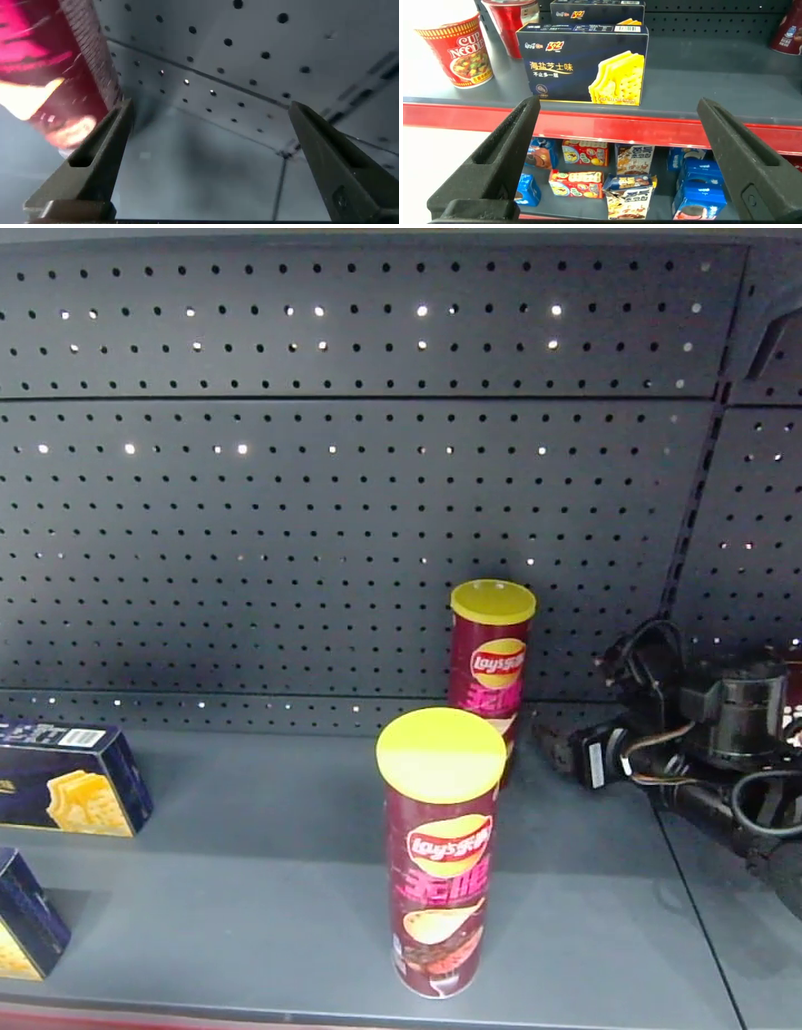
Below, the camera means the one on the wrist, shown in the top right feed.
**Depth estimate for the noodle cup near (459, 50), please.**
32 centimetres

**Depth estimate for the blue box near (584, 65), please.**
29 centimetres

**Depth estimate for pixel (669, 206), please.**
63 centimetres

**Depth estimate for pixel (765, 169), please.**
8 centimetres

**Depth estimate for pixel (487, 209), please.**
6 centimetres

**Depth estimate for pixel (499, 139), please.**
9 centimetres

